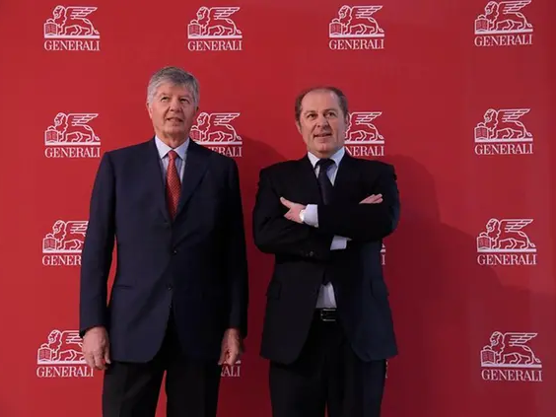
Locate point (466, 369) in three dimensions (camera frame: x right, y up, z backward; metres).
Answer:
(0.94, -0.80, -2.77)

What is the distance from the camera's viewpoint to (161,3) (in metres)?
2.91

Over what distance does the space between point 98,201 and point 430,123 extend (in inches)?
65.1

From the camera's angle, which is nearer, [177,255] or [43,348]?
[177,255]

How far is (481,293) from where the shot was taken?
2774 millimetres

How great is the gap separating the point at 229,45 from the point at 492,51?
53.0 inches

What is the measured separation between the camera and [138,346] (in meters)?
2.07

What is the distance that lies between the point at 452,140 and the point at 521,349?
1.09m

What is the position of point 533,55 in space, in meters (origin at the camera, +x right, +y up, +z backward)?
(1.30, 0.78, -2.83)

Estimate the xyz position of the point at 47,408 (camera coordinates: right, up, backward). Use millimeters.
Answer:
(-1159, -1008, -2832)

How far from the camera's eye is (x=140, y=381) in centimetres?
212

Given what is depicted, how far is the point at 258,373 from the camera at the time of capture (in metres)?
2.80

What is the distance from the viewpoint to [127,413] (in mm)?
2104

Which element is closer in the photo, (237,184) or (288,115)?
(237,184)

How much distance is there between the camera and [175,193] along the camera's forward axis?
222 centimetres

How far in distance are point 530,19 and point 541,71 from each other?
0.91 ft

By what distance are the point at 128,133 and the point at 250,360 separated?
1.31 metres

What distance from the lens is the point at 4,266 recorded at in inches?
112

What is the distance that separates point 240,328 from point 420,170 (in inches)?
49.7

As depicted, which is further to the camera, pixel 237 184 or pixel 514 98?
pixel 514 98

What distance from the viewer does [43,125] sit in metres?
2.91
